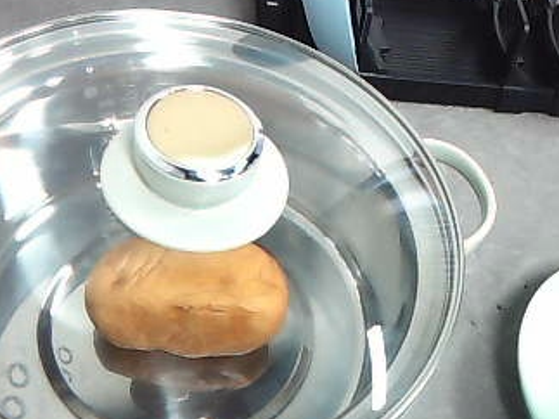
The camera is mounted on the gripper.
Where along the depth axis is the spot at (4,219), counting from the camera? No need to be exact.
approx. 0.39 m
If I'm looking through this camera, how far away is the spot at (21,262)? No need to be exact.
approx. 0.42 m
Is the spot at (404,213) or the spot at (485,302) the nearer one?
the spot at (404,213)
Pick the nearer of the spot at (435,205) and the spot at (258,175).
the spot at (258,175)
